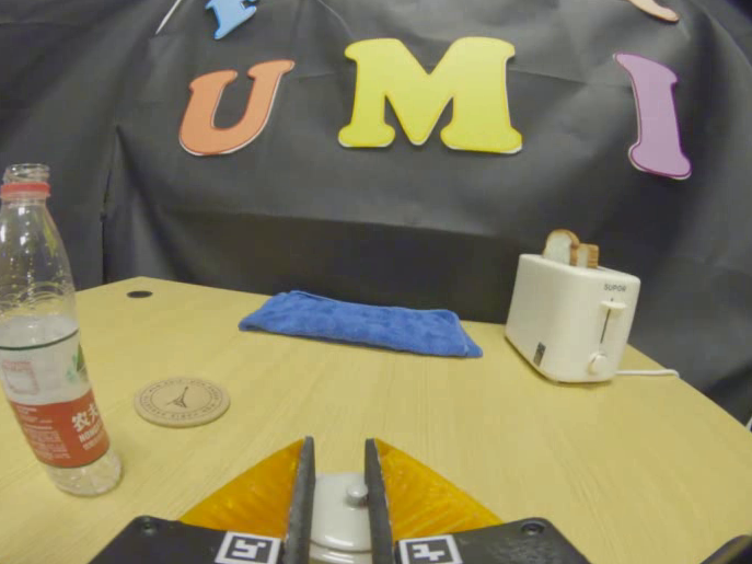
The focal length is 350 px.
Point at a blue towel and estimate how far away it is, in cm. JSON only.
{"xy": [305, 314], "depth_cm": 54.6}
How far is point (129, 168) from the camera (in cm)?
83.4
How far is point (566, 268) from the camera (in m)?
0.368
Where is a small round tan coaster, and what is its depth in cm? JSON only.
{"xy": [180, 402], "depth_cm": 28.4}
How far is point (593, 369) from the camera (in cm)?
34.2
